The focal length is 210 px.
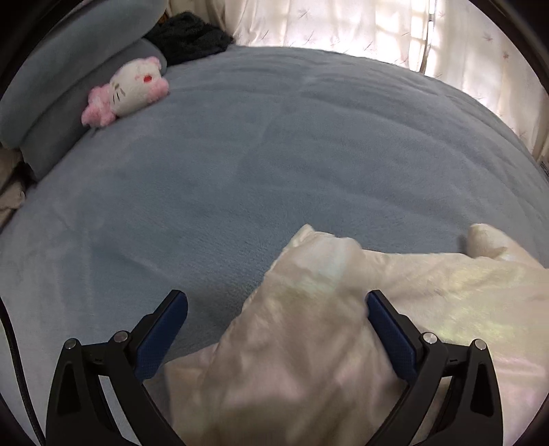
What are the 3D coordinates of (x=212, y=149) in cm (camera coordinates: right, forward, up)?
(-7.1, 23.0, 9.9)

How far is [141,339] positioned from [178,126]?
1.012 ft

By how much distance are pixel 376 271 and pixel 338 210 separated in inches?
2.57

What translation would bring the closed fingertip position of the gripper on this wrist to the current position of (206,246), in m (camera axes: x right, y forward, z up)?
(-0.051, 0.031, 0.025)

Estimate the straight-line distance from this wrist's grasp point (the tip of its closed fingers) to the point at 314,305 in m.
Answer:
0.030

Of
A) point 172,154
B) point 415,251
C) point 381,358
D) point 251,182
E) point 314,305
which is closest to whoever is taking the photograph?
point 381,358

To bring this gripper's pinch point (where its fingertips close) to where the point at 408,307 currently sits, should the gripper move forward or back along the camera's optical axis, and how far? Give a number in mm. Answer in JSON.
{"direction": "back", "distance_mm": 23}

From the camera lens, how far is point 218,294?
14.1 centimetres

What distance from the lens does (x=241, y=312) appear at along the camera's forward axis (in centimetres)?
12.1

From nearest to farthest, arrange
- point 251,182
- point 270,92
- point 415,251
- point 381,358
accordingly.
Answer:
point 381,358
point 415,251
point 251,182
point 270,92

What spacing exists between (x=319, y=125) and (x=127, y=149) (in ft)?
0.951

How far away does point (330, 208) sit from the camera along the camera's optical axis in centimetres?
17.4

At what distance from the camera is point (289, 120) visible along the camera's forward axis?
25.3cm

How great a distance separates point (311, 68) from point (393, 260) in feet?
1.667

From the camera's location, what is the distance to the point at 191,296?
0.460 feet

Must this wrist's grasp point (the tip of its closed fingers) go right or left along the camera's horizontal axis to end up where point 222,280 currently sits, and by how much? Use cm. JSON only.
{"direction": "left", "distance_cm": 3.5}

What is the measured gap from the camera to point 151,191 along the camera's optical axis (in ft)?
0.660

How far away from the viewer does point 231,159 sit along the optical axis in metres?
0.216

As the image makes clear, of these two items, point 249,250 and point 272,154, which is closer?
point 249,250

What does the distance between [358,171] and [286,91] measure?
225mm

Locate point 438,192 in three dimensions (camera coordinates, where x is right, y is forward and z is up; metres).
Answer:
(0.183, 0.181, 0.046)

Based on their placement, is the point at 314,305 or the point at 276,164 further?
the point at 276,164

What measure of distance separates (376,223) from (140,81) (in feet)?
1.744

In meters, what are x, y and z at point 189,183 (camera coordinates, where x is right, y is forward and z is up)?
(-0.084, 0.201, 0.051)

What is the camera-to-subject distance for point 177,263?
0.154 meters

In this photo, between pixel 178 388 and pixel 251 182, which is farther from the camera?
pixel 251 182

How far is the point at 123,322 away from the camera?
12.7 centimetres
